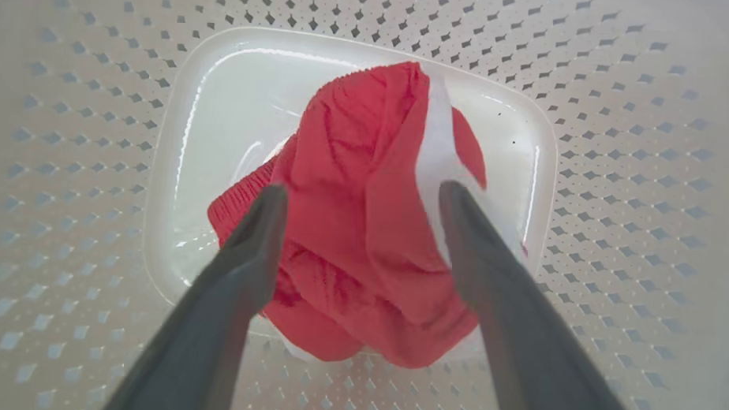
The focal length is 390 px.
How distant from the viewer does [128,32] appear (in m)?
0.169

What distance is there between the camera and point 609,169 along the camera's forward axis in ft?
0.710

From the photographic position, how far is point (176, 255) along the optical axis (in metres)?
0.258

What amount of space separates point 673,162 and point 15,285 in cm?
28.8

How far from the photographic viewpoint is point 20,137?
13.9 cm

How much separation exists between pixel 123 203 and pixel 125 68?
73 millimetres

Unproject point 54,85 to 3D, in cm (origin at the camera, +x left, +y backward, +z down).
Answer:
(12.0, -14.6, -4.6)

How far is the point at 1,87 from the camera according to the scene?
126 millimetres

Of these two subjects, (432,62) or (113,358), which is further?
(432,62)

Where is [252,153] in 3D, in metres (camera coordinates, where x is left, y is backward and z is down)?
(0.073, -0.252, -0.034)

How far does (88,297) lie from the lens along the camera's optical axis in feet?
0.621

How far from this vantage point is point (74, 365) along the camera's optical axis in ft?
0.565

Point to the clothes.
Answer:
[360,236]

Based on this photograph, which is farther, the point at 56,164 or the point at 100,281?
the point at 100,281

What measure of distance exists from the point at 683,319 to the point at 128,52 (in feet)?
0.914

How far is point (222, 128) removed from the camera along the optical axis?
0.251 m

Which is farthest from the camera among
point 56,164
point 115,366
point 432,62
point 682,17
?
point 432,62
